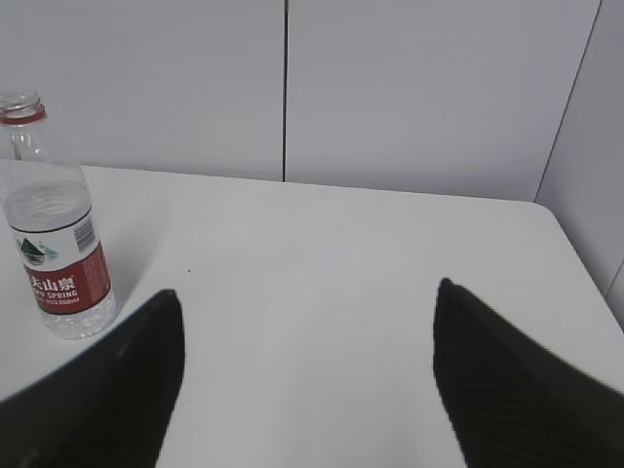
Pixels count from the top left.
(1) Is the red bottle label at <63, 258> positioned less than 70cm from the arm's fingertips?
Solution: Yes
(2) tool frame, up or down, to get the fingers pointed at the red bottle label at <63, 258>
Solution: Down
